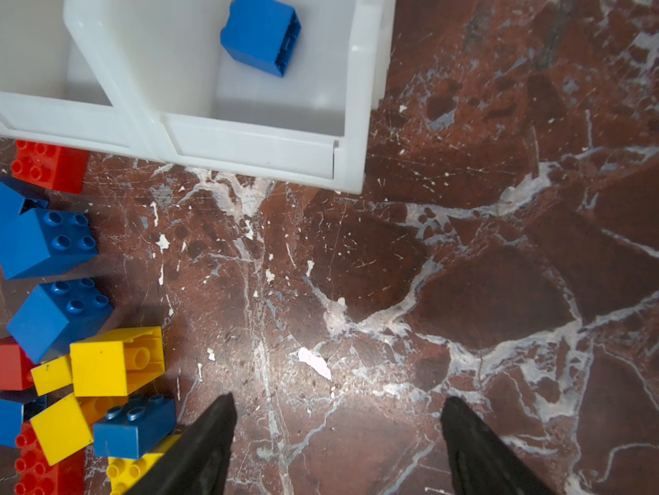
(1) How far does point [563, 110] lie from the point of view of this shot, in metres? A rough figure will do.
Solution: 0.16 m.
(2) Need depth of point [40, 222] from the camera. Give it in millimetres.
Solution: 182 mm.
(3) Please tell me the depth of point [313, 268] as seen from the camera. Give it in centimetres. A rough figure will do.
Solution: 18 cm.
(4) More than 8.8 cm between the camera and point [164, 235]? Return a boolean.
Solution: True
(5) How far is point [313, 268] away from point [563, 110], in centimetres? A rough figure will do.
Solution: 17 cm.
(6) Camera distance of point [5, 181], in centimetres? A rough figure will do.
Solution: 21 cm.
